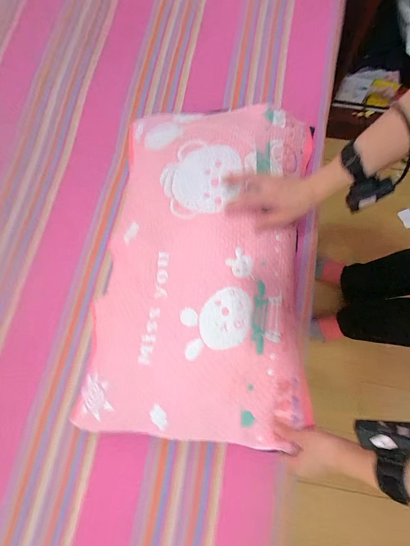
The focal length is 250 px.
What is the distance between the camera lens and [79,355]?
580 millimetres

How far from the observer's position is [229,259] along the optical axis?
470 millimetres

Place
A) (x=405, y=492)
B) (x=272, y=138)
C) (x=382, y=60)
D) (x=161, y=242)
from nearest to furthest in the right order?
(x=405, y=492)
(x=161, y=242)
(x=272, y=138)
(x=382, y=60)

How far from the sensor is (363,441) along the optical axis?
0.319m

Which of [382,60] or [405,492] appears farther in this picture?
[382,60]

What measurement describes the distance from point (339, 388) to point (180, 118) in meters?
1.089

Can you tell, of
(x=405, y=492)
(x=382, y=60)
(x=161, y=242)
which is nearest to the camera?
(x=405, y=492)

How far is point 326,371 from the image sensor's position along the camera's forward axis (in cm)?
99.9

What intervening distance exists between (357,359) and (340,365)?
76 mm

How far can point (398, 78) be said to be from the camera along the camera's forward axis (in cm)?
97.0

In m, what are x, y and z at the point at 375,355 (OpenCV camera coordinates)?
(0.699, 0.342, 0.971)

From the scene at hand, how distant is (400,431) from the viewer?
0.290m

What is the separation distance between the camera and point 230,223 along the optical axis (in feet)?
1.600

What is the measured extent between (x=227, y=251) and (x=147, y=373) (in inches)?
10.64

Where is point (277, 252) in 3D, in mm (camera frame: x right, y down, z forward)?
(146, -40, 496)

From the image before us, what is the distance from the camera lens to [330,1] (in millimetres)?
1112

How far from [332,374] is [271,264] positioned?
77.7 cm

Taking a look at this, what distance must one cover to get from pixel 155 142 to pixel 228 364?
0.517 metres

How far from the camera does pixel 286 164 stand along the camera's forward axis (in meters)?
0.557

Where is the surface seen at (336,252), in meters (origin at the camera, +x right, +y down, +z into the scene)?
(0.714, -0.109, 1.318)

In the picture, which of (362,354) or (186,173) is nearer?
(186,173)

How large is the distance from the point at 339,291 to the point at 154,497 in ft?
3.046

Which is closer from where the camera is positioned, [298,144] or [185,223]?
[185,223]
